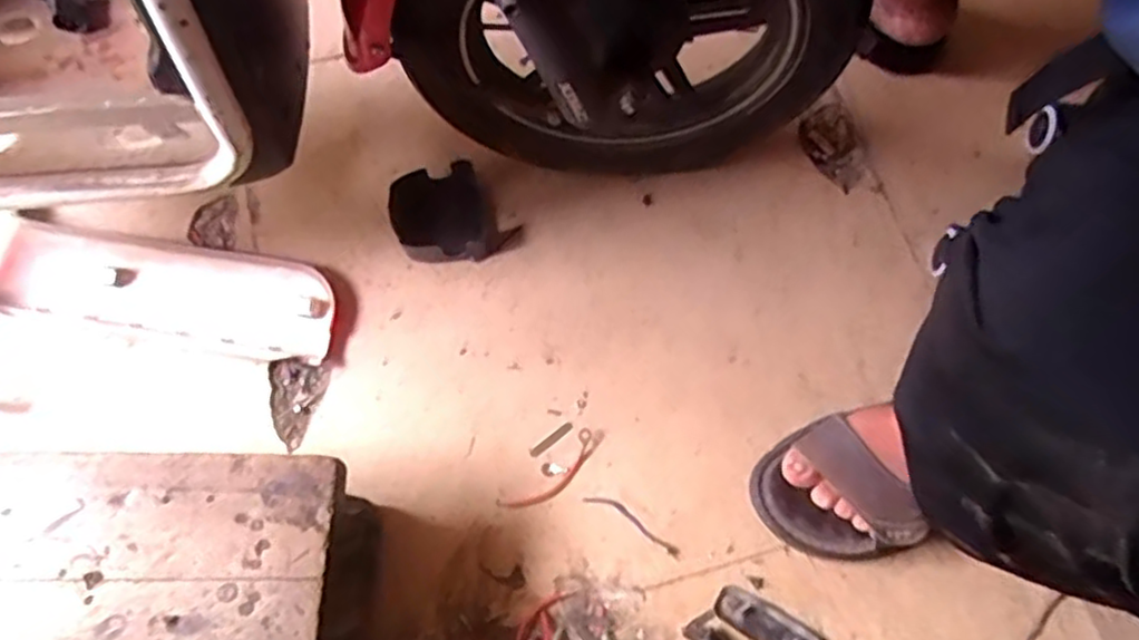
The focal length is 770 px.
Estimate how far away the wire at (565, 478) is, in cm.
65.8
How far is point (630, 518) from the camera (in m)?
0.640
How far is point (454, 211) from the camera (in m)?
0.711
